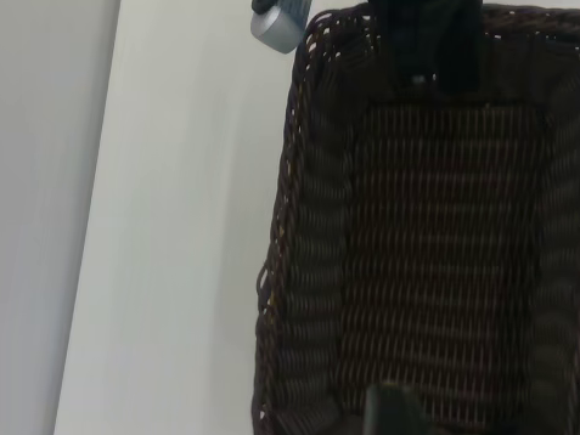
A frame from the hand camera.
Distance of the black basket seen at (x=446, y=260) from the lens? That's 560 mm.
ok so the point at (x=540, y=112) and the point at (x=108, y=294), which one is further away from the camera in this shot The point at (x=108, y=294) is the more distant one.
How far from the camera would you say the point at (x=539, y=212) is? Roughly 539 mm.
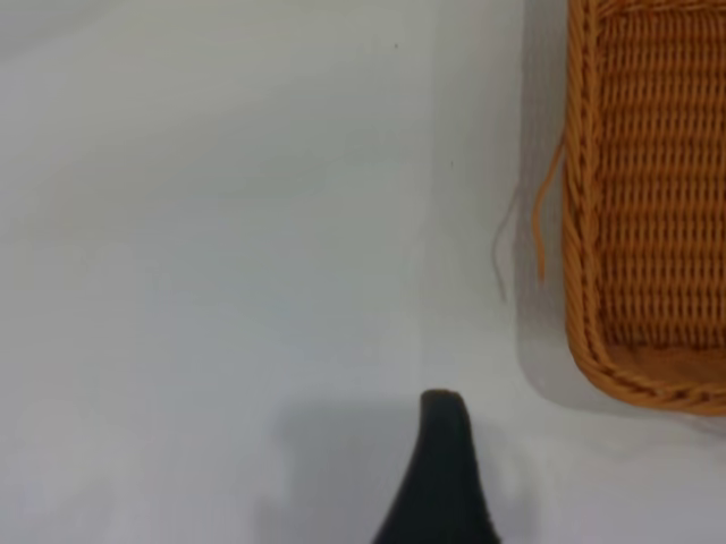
Distance of the thin loop handle seen at (x=537, y=214) from the lens? That's 455 mm.
How far from the camera would you say the point at (x=14, y=379) is? Roughly 451 mm.
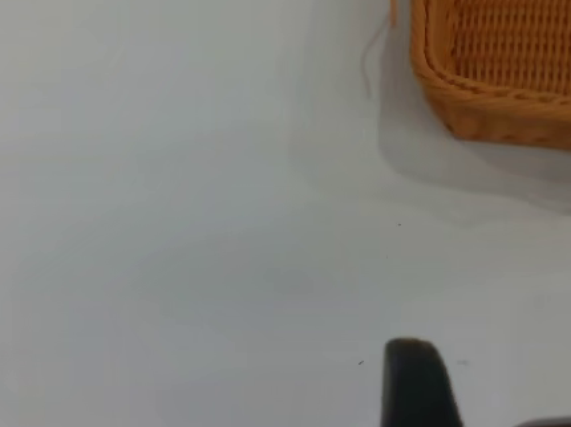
Distance of the brown basket seen at (x=553, y=9) from the lens? That's 592 mm.
How far from the camera would you say the point at (x=546, y=407) is? Roughly 475 mm.
